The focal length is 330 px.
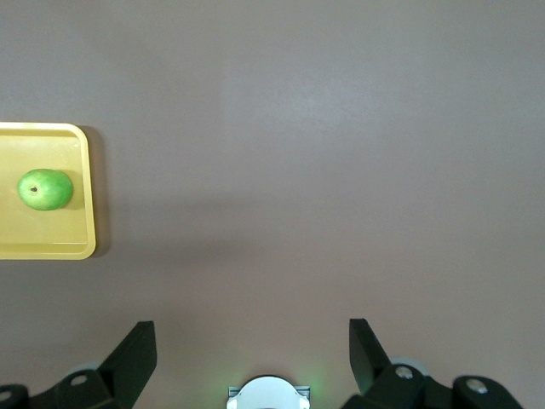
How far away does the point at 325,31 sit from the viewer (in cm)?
61.0

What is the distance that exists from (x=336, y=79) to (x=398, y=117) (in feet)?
0.467

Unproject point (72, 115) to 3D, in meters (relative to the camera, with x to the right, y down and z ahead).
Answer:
(-0.386, -0.173, 0.625)

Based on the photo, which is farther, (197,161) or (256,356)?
(256,356)

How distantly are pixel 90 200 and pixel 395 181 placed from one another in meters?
0.599

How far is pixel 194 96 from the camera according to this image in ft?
2.052

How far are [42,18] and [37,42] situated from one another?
1.66 inches

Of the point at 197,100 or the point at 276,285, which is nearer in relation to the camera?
the point at 197,100

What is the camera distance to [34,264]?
67.8 centimetres

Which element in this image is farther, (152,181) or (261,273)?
(261,273)

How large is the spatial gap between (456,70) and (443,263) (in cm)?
39.2

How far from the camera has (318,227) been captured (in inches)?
26.76

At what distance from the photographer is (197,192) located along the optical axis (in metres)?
0.660

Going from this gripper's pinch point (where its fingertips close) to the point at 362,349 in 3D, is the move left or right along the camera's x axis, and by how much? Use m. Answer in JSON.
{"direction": "right", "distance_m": 0.044}

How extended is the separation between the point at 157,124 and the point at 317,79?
0.319 meters

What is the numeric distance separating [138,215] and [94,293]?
20.1 cm

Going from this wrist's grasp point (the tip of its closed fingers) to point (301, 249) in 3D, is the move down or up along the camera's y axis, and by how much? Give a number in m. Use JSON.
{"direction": "down", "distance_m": 0.030}

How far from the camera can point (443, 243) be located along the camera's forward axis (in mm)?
693

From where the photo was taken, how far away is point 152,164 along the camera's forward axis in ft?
2.121

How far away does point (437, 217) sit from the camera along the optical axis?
683 mm

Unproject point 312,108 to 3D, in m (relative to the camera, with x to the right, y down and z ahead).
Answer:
(0.074, -0.187, 0.635)

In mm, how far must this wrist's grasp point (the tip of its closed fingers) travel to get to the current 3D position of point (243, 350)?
624

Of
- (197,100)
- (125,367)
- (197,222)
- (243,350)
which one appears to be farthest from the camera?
(243,350)

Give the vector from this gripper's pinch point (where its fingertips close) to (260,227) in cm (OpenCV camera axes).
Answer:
(-1.9, -1.6, 51.2)

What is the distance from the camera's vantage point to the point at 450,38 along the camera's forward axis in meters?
0.618

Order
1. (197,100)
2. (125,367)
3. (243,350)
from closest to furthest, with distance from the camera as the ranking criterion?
1. (125,367)
2. (197,100)
3. (243,350)

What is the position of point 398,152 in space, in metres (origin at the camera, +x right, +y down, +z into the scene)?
(0.246, -0.107, 0.655)
